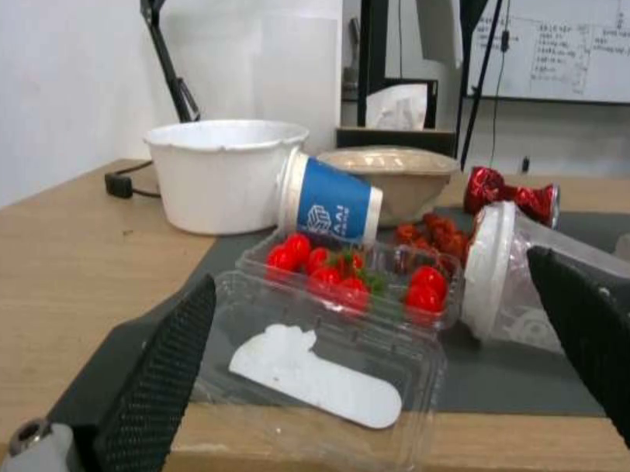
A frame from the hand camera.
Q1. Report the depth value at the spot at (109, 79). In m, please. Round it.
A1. The depth is 0.82m.

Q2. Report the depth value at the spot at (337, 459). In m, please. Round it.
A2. The depth is 0.21m.

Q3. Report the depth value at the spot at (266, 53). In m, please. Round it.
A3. The depth is 0.75m.

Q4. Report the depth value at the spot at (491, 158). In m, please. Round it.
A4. The depth is 2.83m.

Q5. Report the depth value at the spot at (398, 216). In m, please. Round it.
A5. The depth is 0.50m.

